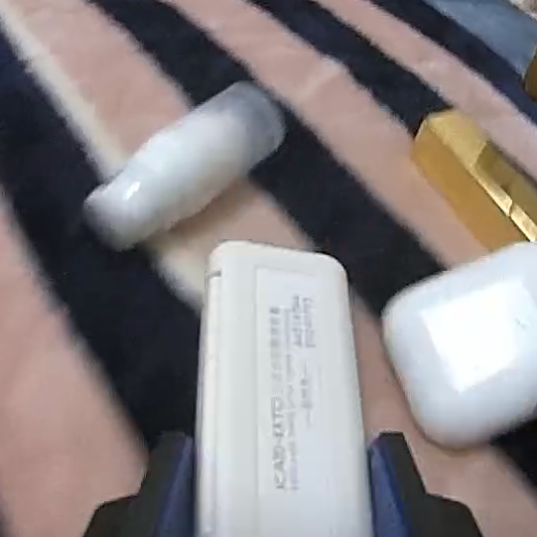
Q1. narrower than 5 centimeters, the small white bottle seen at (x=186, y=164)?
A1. Yep.

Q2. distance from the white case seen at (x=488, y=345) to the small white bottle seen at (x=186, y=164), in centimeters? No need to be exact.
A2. 9 centimeters

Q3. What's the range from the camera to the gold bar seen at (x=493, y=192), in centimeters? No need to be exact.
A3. 18 centimeters or so.

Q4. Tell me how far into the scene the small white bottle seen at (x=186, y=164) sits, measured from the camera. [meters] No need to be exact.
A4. 0.16 meters or so.

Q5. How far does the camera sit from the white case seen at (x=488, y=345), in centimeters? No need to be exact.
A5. About 14 centimeters from the camera.

